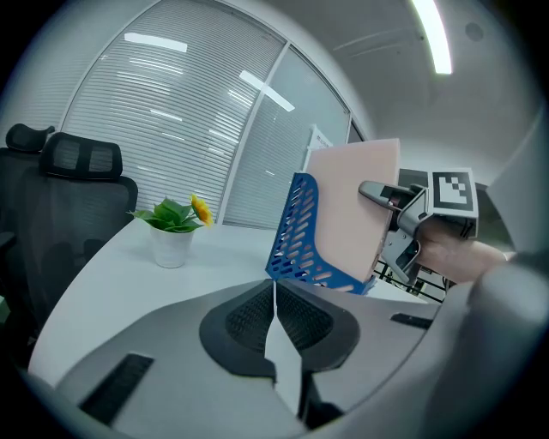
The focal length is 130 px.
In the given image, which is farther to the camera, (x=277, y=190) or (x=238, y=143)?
(x=277, y=190)

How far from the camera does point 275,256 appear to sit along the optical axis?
1.147 ft

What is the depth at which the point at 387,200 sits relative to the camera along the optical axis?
0.511ft

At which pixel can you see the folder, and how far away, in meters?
[352,206], 0.222 meters

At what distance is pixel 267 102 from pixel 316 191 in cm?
83.3

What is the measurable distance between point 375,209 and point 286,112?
3.177 feet

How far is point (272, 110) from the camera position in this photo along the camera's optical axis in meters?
0.73

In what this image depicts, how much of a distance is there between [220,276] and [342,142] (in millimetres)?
1664

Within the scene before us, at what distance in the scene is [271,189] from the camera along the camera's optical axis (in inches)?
35.15

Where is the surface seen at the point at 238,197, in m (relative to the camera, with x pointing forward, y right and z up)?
(0.772, -0.214, 0.122)

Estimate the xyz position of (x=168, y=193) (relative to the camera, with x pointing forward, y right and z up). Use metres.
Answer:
(0.546, -0.528, 0.122)

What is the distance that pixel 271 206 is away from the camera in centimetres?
93.0

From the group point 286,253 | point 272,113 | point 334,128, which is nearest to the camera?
point 286,253

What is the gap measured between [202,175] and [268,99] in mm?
667

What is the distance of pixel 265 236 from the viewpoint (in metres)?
0.76

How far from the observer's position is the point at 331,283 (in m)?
0.21

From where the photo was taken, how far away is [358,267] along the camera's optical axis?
0.621 feet

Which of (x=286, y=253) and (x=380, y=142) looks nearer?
(x=380, y=142)
